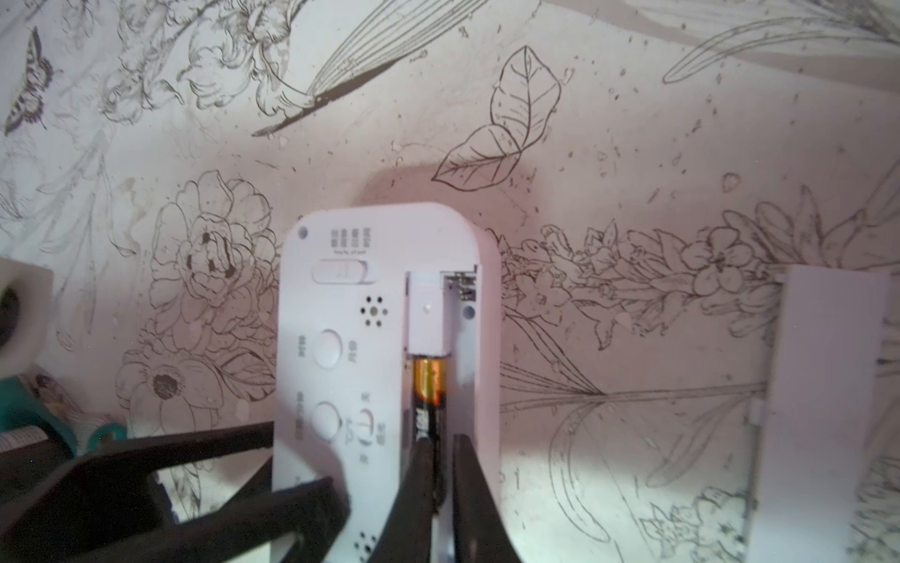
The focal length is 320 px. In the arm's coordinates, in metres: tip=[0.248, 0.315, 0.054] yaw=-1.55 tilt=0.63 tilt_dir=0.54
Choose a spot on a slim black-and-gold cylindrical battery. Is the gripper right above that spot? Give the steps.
Slim black-and-gold cylindrical battery: at (429, 368)
Going straight down, the gripper lands at: (479, 410)
Offset right in the picture: about -0.005 m
Offset up in the picture: about 0.024 m
Picture right, in the arm's axes = (cos(yaw), sin(yaw)) = (cos(-1.55), sin(-1.55)) = (0.021, -1.000)
Picture up, in the arm's axes = (-sin(yaw), cos(yaw)) = (1.000, 0.021)
Move = offset right * picture right + offset up * picture up = -0.005 * (0.021, -1.000) + 0.024 * (1.000, 0.021) = (0.024, 0.006) m
Goal = tip + move = (0.248, 0.315) + (0.024, 0.006) = (0.272, 0.321) m
Length of the move = sqrt(0.024^2 + 0.006^2) = 0.025 m
Lined up (within 0.02 m)? 0.025 >= 0.02, so no
